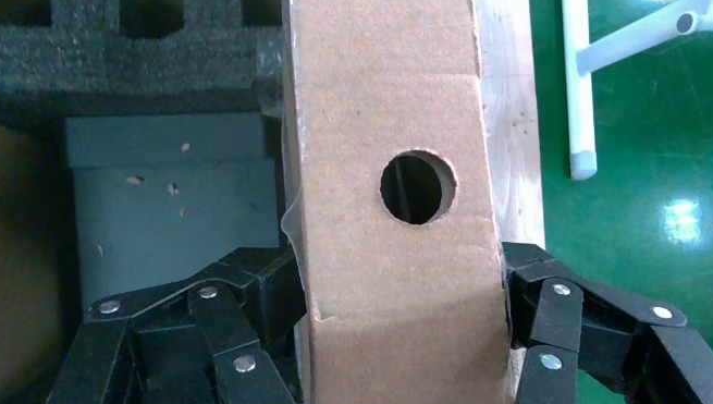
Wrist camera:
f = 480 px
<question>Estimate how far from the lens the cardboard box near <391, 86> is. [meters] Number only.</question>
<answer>0.123</answer>
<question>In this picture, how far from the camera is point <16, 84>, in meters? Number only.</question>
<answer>0.309</answer>
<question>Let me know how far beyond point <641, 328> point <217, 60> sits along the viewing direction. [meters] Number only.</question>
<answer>0.239</answer>
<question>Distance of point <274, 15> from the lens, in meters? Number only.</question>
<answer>0.394</answer>
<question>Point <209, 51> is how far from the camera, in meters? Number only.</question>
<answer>0.338</answer>
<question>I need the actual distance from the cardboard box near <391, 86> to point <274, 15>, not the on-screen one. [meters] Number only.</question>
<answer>0.307</answer>
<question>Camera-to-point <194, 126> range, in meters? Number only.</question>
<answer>0.410</answer>
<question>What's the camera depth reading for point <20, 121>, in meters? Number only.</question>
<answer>0.368</answer>
